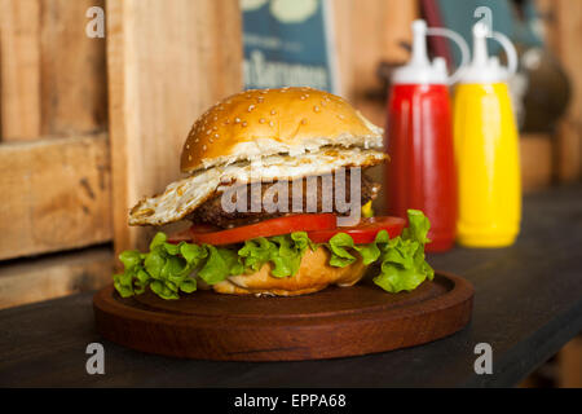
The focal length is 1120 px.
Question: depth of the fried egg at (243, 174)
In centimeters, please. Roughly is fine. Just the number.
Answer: 62

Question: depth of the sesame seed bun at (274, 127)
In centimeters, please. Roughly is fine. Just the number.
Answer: 63

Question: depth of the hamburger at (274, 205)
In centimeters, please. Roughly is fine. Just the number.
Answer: 63

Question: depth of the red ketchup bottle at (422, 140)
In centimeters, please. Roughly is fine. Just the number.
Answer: 84

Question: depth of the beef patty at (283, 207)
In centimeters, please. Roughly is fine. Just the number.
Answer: 63

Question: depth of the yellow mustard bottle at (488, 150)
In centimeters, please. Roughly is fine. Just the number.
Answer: 88

